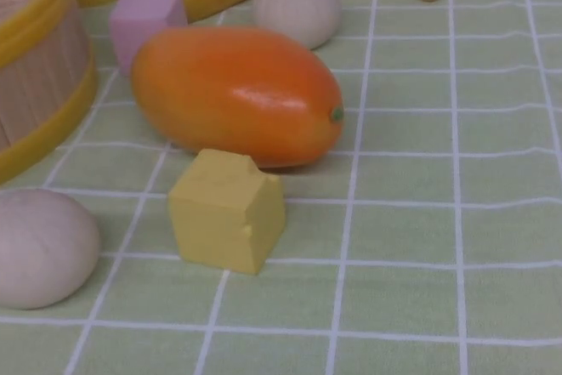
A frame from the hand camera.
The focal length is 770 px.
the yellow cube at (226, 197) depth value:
30.2 cm
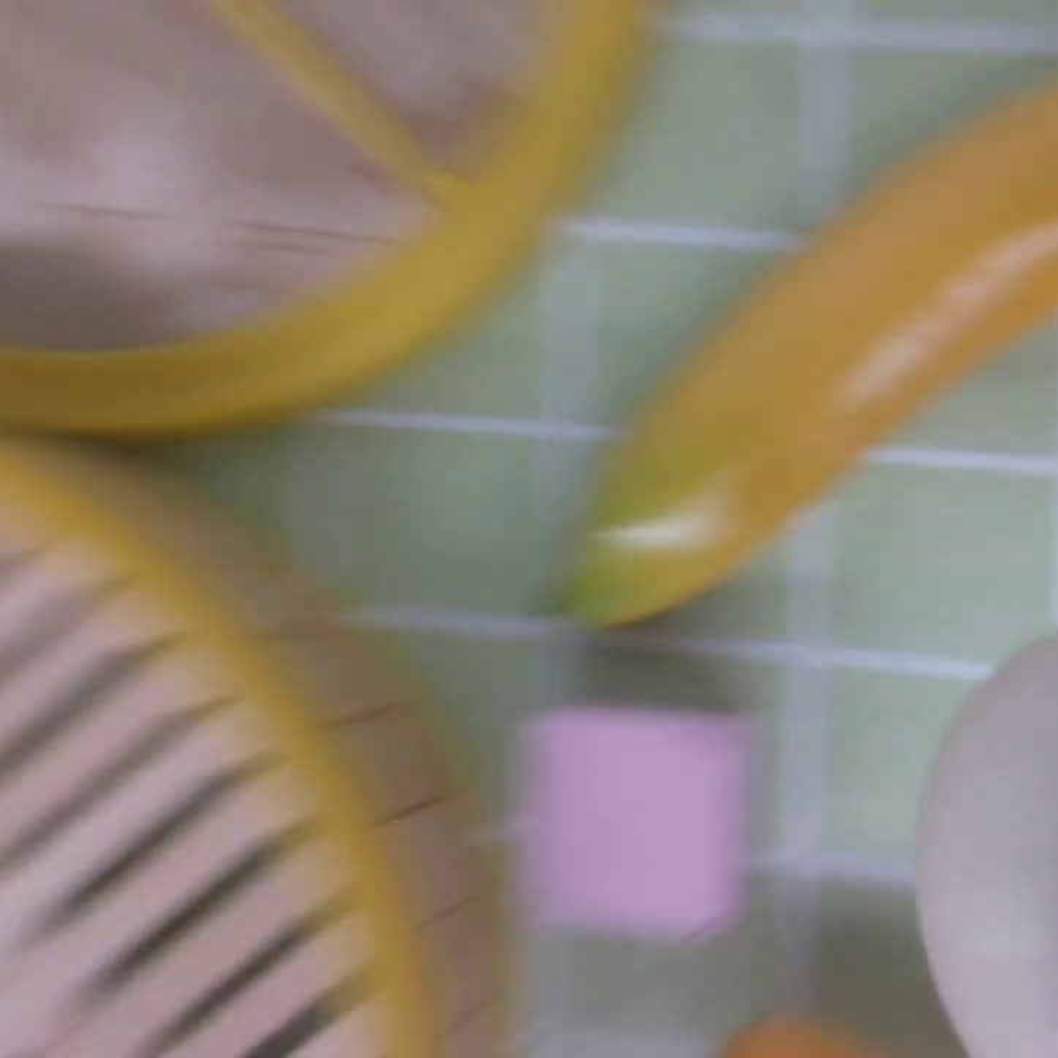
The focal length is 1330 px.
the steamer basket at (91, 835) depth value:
24.7 cm
